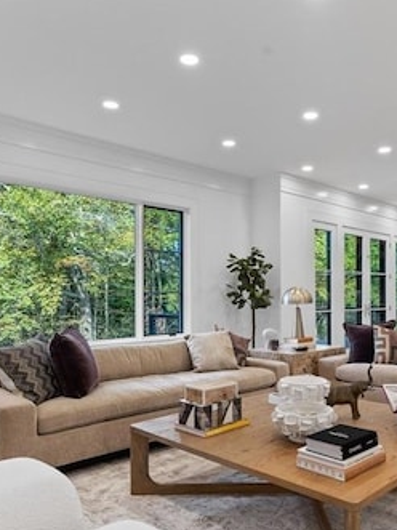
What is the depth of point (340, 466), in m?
2.00
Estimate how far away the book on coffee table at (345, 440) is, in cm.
203.2
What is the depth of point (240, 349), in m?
4.73
